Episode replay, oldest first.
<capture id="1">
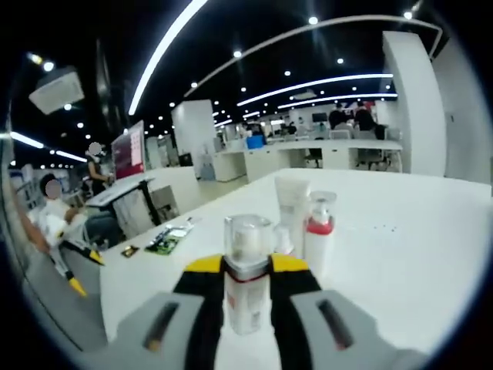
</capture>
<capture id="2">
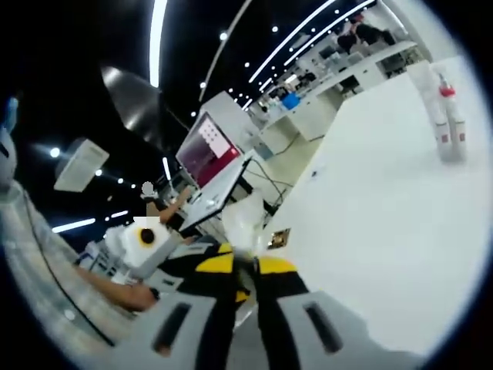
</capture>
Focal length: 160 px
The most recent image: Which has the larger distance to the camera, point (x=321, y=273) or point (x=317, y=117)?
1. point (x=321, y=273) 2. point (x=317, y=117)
2. point (x=317, y=117)
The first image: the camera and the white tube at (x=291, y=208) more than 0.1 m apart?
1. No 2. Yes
2. Yes
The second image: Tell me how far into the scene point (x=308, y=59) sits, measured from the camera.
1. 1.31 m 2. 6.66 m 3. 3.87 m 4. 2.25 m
3. 3.87 m
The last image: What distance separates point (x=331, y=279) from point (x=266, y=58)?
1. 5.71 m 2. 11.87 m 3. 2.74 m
1. 5.71 m
